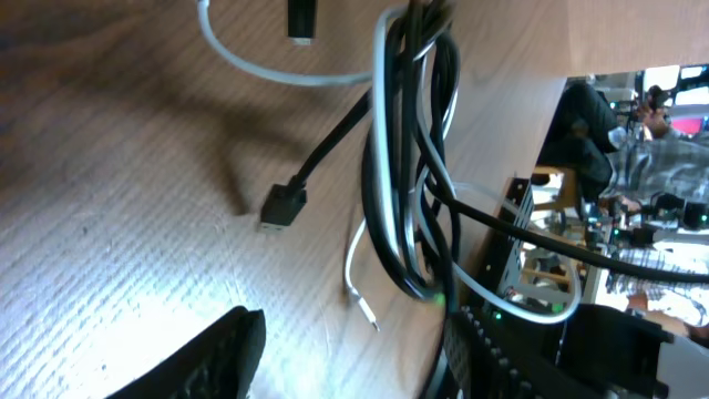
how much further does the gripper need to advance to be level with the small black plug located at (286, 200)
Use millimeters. 93
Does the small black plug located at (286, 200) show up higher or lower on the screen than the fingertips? higher
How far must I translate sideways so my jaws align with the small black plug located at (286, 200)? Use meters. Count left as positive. +0.035
